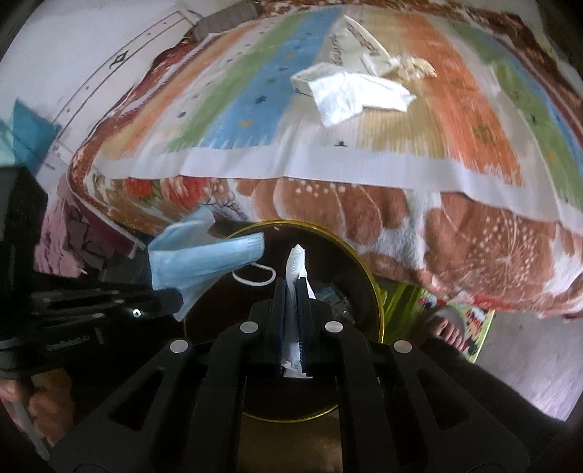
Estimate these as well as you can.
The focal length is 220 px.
lens-to-point at <242, 118> distance - 30 centimetres
the point at <267, 190> minus the point at <411, 235> depth - 5 centimetres
depth order the point at <223, 113> vs the point at <304, 143> - farther - The point at <223, 113>
depth to the point at <475, 250> - 17 centimetres
the point at <448, 227> depth value - 18 centimetres
est. distance the point at <242, 118> to the point at <411, 235> - 28 centimetres
